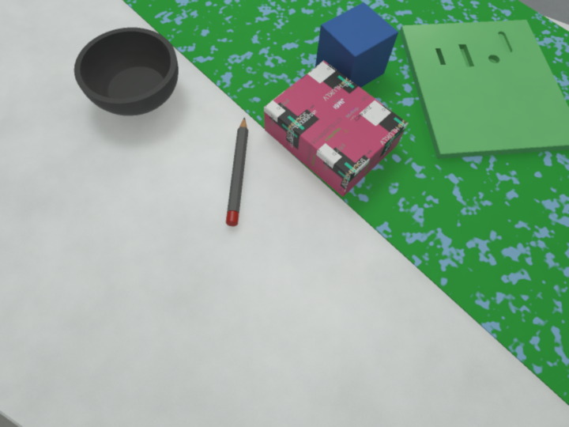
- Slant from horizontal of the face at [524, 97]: 0°
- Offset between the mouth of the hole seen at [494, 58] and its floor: 0.2in
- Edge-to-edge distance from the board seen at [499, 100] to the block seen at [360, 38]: 1.1in
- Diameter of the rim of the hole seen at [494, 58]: 0.4in
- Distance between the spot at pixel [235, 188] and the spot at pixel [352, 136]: 4.0in
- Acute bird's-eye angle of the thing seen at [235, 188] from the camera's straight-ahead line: 1°
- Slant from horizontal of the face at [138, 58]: 51°
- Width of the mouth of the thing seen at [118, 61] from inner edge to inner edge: 3.0in
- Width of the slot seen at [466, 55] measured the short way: 0.3in
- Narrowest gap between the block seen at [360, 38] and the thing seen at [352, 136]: 0.3in
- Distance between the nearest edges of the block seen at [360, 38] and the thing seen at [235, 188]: 3.6in
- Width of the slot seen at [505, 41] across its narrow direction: 0.3in
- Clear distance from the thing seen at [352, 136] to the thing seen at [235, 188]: 0.6in
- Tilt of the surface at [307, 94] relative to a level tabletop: 0°
